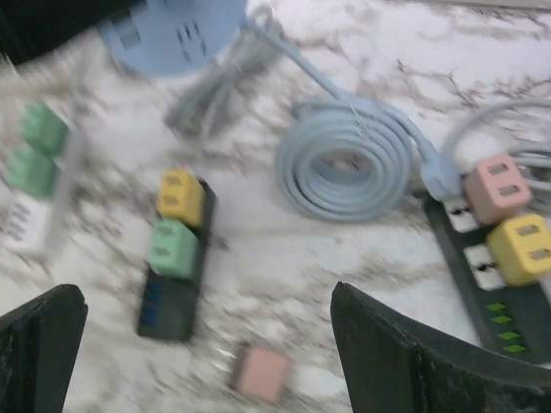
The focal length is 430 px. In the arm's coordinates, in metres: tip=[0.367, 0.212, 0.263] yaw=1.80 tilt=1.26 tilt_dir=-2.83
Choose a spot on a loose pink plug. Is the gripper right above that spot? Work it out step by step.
Loose pink plug: at (261, 373)
Spot straight below the gripper: (284, 359)
Offset right in the picture ≈ -0.020 m
Offset up in the picture ≈ -0.011 m
Picture right, in the arm's axes = (cos(yaw), sin(yaw)) = (cos(1.80), sin(1.80)) = (-0.227, 0.974)
Picture up, in the arm's axes = (-sin(yaw), cos(yaw)) = (-0.974, -0.227)
Move = offset right × picture right + offset up × picture up = -0.020 × (-0.227, 0.974) + (-0.011) × (-0.974, -0.227) = (0.015, -0.017) m
Goal = tip + move = (0.367, 0.212) + (0.015, -0.017) = (0.382, 0.195) m
Length of the move = √(0.015² + (-0.017)²) = 0.023 m
Lined up (within 0.02 m)? 0.023 ≥ 0.02, so no
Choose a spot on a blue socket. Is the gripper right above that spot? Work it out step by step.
Blue socket: at (170, 20)
Spot straight below the gripper: (284, 359)
Offset right in the picture ≈ -0.038 m
Offset up in the picture ≈ 0.192 m
Picture right, in the arm's axes = (cos(yaw), sin(yaw)) = (cos(1.80), sin(1.80)) = (-0.227, 0.974)
Picture up, in the arm's axes = (-sin(yaw), cos(yaw)) = (-0.974, -0.227)
Move = offset right × picture right + offset up × picture up = -0.038 × (-0.227, 0.974) + 0.192 × (-0.974, -0.227) = (-0.178, -0.081) m
Goal = tip + move = (0.367, 0.212) + (-0.178, -0.081) = (0.189, 0.131) m
Length of the move = √((-0.178)² + (-0.081)²) = 0.196 m
Lined up (within 0.02 m)? 0.196 ≥ 0.02, so no
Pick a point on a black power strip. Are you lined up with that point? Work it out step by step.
Black power strip: at (174, 286)
Spot straight below the gripper: (284, 359)
Offset right in the picture ≈ -0.094 m
Offset up in the picture ≈ 0.066 m
Picture right, in the arm's axes = (cos(yaw), sin(yaw)) = (cos(1.80), sin(1.80)) = (-0.227, 0.974)
Picture up, in the arm's axes = (-sin(yaw), cos(yaw)) = (-0.974, -0.227)
Move = offset right × picture right + offset up × picture up = -0.094 × (-0.227, 0.974) + 0.066 × (-0.974, -0.227) = (-0.043, -0.107) m
Goal = tip + move = (0.367, 0.212) + (-0.043, -0.107) = (0.324, 0.105) m
Length of the move = √((-0.043)² + (-0.107)²) = 0.115 m
Lined up (within 0.02 m)? 0.115 ≥ 0.02, so no
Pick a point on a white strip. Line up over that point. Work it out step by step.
White strip: at (29, 222)
Spot straight below the gripper: (284, 359)
Offset right in the picture ≈ -0.265 m
Offset up in the picture ≈ 0.150 m
Picture right, in the arm's axes = (cos(yaw), sin(yaw)) = (cos(1.80), sin(1.80)) = (-0.227, 0.974)
Picture up, in the arm's axes = (-sin(yaw), cos(yaw)) = (-0.974, -0.227)
Move = offset right × picture right + offset up × picture up = -0.265 × (-0.227, 0.974) + 0.150 × (-0.974, -0.227) = (-0.086, -0.292) m
Goal = tip + move = (0.367, 0.212) + (-0.086, -0.292) = (0.281, -0.080) m
Length of the move = √((-0.086)² + (-0.292)²) = 0.304 m
Already lined up (within 0.02 m)? 0.304 ≥ 0.02, so no
